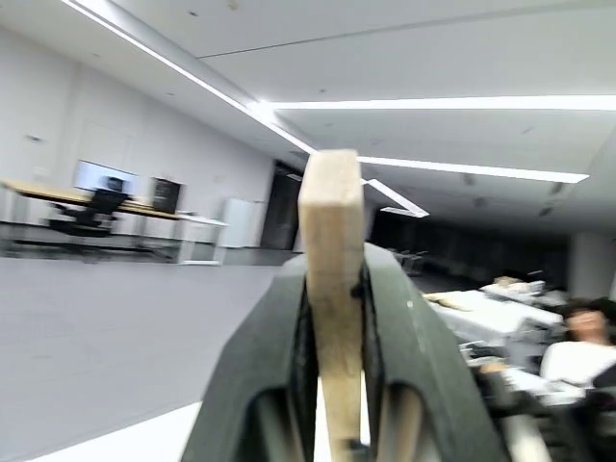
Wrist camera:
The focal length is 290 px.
Compare point (x=376, y=311) with point (x=348, y=382): which one is closer to the camera?
a. point (x=348, y=382)
b. point (x=376, y=311)
Answer: b. point (x=376, y=311)
Work out how far the held leg @ (x=332, y=221) is from the camera's viewpoint.
a. 26.1 centimeters
b. 6.5 centimeters
c. 13.0 centimeters
Answer: b. 6.5 centimeters
Now find how far the held leg @ (x=332, y=221) is from point (x=357, y=243). Answer in cm.
Answer: 0.8 centimeters
Compute the depth of point (x=317, y=347) in camera coordinates.
a. 12.8 centimeters
b. 7.7 centimeters
Answer: b. 7.7 centimeters
does point (x=352, y=278) exceed 20 centimeters in distance from the camera
a. No
b. Yes
Answer: a. No
